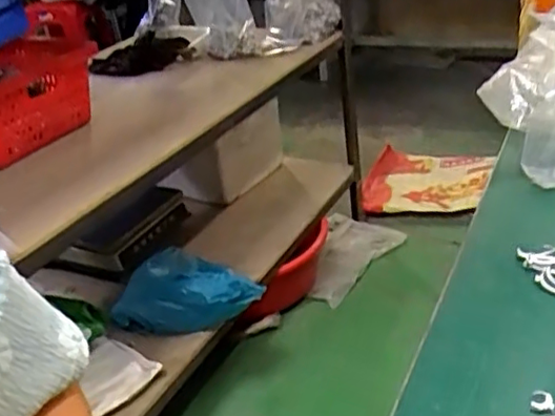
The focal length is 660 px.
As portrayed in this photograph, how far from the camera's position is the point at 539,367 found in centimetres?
38.8

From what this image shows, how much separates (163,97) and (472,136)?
112.2 cm

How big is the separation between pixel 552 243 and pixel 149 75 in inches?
49.58

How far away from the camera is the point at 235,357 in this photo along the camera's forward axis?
1486mm

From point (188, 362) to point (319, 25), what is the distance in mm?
840

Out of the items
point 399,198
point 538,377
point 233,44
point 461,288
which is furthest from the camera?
point 399,198

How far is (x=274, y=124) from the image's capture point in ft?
5.775

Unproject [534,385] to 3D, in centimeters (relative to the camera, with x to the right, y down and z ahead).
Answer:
(14.6, 10.0, 37.6)

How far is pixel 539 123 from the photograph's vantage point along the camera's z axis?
60.5cm

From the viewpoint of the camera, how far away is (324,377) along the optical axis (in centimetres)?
144.1

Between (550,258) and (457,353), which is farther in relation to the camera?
(550,258)

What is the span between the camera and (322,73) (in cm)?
269.6

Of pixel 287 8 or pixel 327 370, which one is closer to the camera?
pixel 327 370

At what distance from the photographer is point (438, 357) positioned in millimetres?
409

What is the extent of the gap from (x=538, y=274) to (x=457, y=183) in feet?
4.852

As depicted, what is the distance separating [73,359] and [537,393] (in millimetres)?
255

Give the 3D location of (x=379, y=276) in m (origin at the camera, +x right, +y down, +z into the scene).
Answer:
(0.261, 0.175, 1.683)

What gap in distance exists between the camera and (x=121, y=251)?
1.540m

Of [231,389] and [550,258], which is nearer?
[550,258]

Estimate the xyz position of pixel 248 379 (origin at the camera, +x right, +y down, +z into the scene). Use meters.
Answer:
(-0.063, 0.371, 1.429)

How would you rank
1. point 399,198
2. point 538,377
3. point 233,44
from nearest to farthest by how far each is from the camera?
point 538,377 < point 233,44 < point 399,198

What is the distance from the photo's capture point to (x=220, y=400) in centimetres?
139.0

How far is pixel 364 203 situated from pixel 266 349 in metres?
0.640
